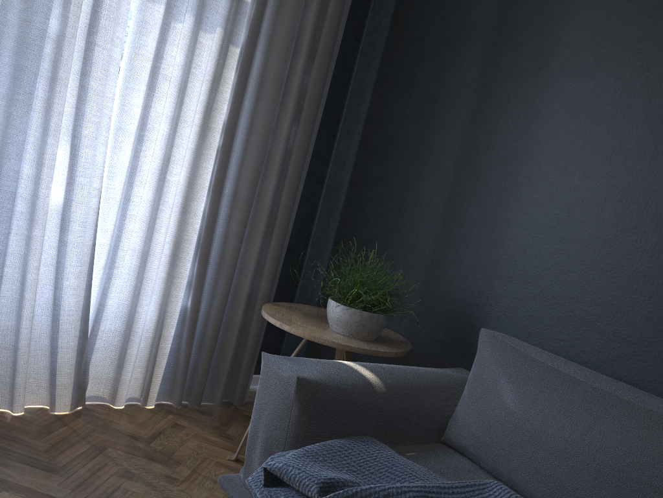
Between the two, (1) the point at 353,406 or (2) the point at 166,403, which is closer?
(1) the point at 353,406

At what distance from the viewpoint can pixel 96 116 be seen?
2.10 metres

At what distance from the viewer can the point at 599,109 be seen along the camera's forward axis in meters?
1.92

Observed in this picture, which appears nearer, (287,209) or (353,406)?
(353,406)

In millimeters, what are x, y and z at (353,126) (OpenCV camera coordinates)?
(111, -676, 2944)

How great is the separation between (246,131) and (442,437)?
5.01 feet

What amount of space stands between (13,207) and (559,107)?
1.96m

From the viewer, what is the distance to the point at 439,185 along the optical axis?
95.5 inches

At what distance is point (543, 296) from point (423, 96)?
110 centimetres

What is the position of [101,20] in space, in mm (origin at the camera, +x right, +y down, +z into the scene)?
(-818, -844, 2041)

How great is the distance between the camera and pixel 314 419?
154 cm

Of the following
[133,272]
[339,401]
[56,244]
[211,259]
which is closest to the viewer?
[339,401]

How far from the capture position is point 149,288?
2.39 m

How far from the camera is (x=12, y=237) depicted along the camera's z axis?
2050 millimetres

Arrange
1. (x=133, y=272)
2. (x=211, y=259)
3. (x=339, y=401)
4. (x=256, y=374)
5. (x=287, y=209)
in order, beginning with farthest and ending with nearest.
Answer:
(x=256, y=374) > (x=287, y=209) > (x=211, y=259) > (x=133, y=272) > (x=339, y=401)

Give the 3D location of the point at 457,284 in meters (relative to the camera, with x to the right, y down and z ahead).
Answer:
(0.50, 0.11, 2.27)

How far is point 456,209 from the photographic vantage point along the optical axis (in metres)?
2.33

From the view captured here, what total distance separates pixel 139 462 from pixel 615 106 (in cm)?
202

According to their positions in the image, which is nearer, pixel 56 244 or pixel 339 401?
pixel 339 401

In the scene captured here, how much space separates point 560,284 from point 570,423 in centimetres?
61

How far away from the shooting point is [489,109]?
2.28 meters

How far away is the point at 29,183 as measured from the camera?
2.04m

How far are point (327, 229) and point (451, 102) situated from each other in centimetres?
91
